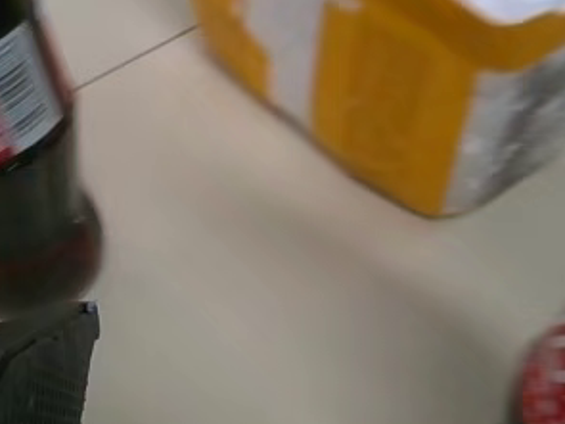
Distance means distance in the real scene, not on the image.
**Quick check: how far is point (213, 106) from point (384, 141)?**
8.8 centimeters

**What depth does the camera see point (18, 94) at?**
18.9 centimeters

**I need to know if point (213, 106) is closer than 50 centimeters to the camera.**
Yes

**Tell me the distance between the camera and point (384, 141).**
27.2 centimeters

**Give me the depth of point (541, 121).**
27.0 centimeters

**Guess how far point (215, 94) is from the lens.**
33.3 centimeters

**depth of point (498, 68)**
21.7 centimeters

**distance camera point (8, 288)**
23.6 centimeters

